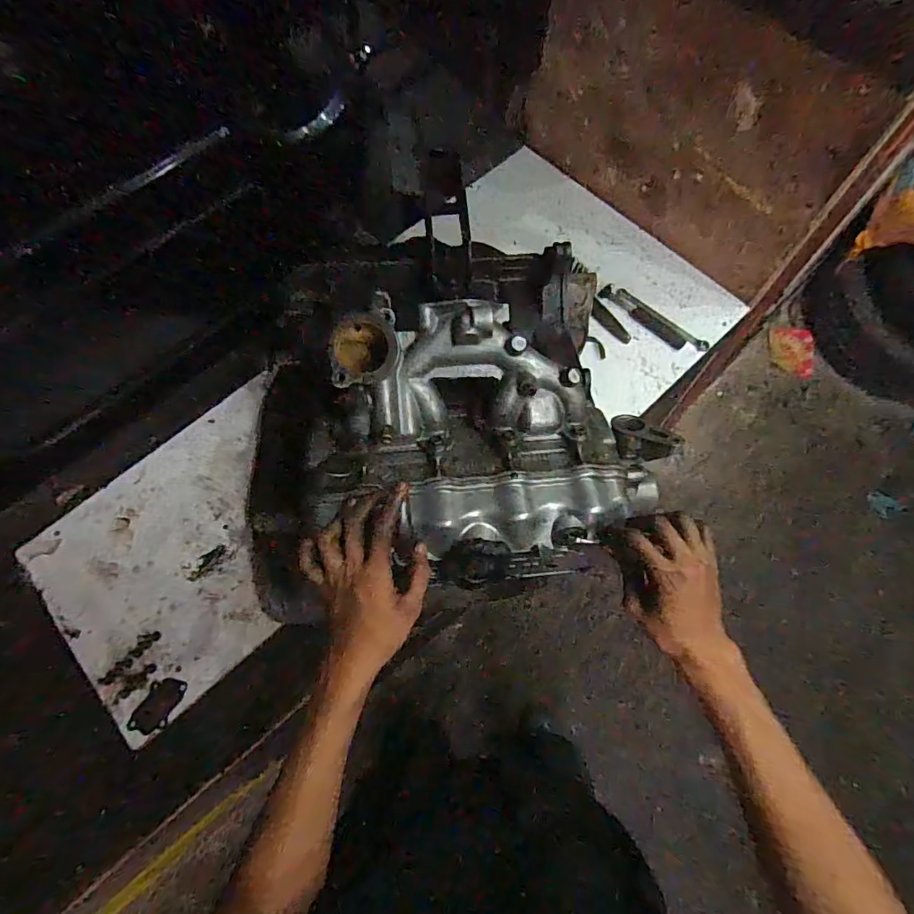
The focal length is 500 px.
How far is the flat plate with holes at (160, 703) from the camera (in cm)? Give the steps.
Edges: (174, 678), (140, 734)
Actual size parallel to the image plane ≈ 8.9 cm
Apparent size = sqrt((174 - 140)^2 + (734 - 678)^2) = 66 px
Depth = focal length * actual size / apparent size = 500 * 8.9 / 66 = 67.4 cm
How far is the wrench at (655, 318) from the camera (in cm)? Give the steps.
Edges: (615, 294), (706, 351)
Actual size parallel to the image plane ≈ 19.0 cm
Apparent size = sqrt((706 - 615)^2 + (351 - 294)^2) = 107 px
Depth = focal length * actual size / apparent size = 500 * 19.0 / 107 = 88.8 cm
